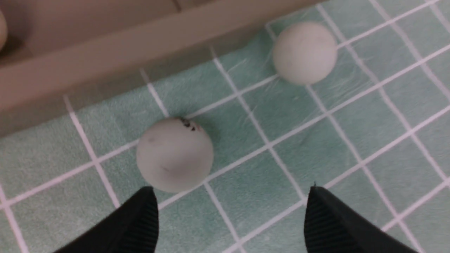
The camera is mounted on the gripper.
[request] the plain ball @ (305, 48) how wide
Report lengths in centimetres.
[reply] 3.9 centimeters.
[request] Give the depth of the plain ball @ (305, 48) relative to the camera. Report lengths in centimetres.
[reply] 18.9 centimeters.
